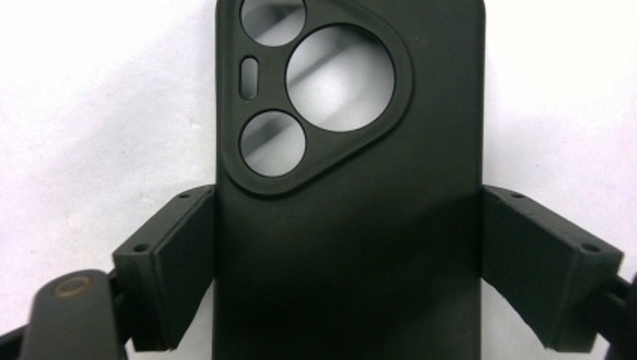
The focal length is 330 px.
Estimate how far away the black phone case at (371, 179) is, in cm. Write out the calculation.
Actual size ≈ 7.0 cm
Edges: (218, 178), (481, 181)
Size in the image = √((481 − 218)² + (181 − 178)²) = 263 px
Depth = focal length × actual size ÷ size in the image = 330 × 7.0 ÷ 263 = 8.8 cm
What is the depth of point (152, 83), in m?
0.107
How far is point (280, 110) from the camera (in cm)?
8.6
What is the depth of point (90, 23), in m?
0.107
